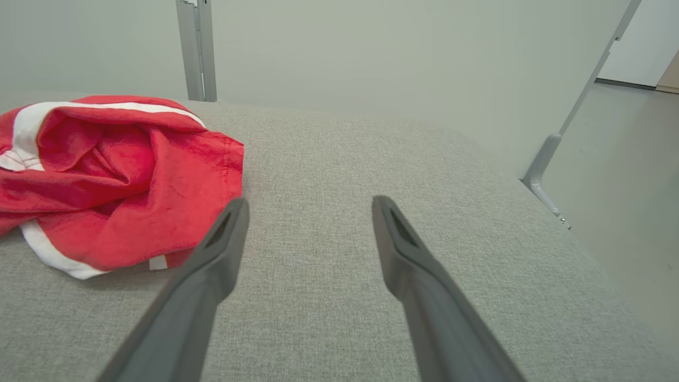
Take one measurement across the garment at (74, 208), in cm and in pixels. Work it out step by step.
Physical span: about 12.4 cm
Edge pixels: (74, 101), (74, 276)
Apparent span = 276 - 101 = 175 px
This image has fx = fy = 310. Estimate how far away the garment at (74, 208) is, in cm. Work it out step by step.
Depth = focal length * physical span / apparent span = 310 * 12.4 / 175 = 22.0 cm
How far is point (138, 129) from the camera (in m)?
0.247
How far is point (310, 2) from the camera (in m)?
0.689
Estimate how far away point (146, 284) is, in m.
0.209
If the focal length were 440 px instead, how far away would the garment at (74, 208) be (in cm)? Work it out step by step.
Depth = focal length * physical span / apparent span = 440 * 12.4 / 175 = 31.2 cm
